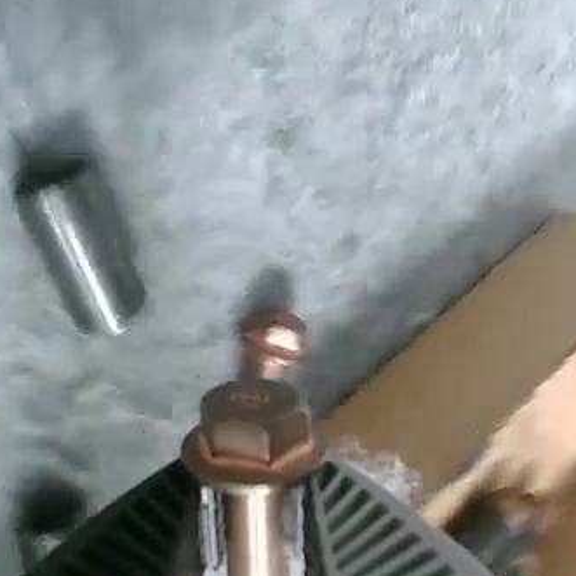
What depth does the camera see the bolt at pixel (253,448) at? Measure in millimetres.
=> 107 mm
What is the maximum extent of the sleeve at pixel (79,246)? Measure in millimetres.
=> 46 mm
